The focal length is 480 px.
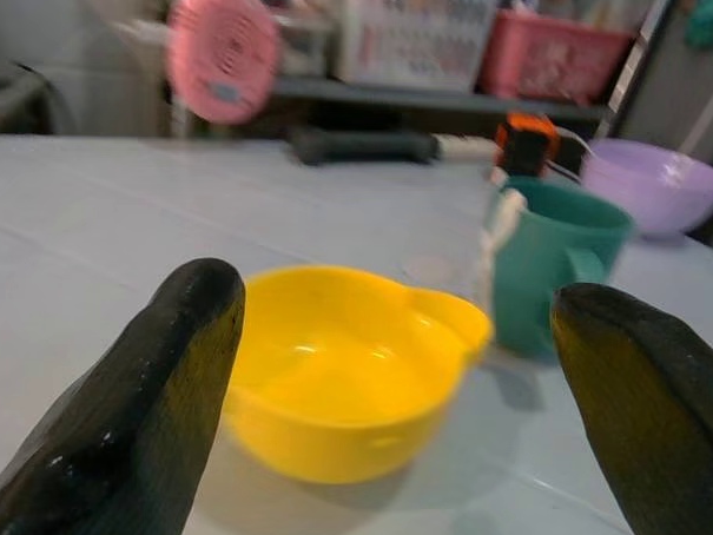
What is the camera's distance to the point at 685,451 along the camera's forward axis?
0.202 ft

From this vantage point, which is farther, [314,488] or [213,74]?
[213,74]

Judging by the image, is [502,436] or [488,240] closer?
[502,436]

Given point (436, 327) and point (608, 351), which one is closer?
point (608, 351)

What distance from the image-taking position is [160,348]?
6.6 cm

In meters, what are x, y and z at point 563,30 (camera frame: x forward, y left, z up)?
(0.720, -0.322, 0.369)

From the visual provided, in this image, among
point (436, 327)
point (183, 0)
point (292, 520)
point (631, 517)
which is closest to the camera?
point (631, 517)

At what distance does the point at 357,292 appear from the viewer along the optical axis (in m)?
0.253

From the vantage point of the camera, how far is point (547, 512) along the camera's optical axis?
0.673ft

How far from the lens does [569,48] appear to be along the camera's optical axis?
74.9 centimetres

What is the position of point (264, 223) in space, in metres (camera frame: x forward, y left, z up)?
(0.427, 0.082, 0.040)

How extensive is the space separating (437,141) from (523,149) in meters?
0.117

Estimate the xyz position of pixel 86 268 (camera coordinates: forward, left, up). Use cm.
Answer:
(32.9, 18.6, 0.0)

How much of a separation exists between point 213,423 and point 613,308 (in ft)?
0.241

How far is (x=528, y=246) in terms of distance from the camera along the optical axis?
25.3cm

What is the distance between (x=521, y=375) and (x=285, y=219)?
252 mm

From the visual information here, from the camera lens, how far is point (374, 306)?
0.251 meters

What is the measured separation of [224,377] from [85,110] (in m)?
0.982

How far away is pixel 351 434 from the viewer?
0.531 feet

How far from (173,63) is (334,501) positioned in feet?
1.617

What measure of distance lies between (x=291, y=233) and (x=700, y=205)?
420 millimetres

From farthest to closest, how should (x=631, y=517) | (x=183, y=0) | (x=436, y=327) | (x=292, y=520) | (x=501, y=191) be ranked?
(x=183, y=0) → (x=501, y=191) → (x=436, y=327) → (x=292, y=520) → (x=631, y=517)

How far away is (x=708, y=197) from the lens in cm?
47.3
